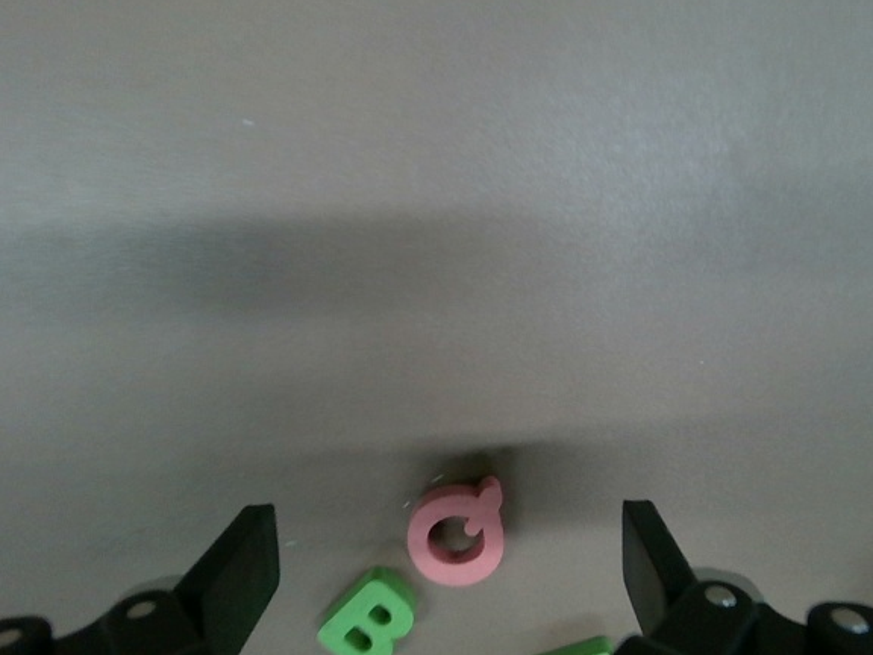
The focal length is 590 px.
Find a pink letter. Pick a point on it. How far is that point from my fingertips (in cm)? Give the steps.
Where the fingertips would meet: pixel (449, 513), depth ≈ 16.4 cm
Pink letter: pixel (443, 566), depth ≈ 19.4 cm
Forward = object depth − fingertip depth = 19.4 − 16.4 = 3.0 cm
Right of the fingertips ≈ -0.4 cm
Down from the fingertips ≈ 2.9 cm
Total distance = √(forward² + right² + down²) = √(3.0² + (-0.4)² + 2.9²) = 4.2 cm
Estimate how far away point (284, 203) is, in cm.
18.4
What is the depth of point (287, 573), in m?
0.202
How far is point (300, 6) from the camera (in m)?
0.176
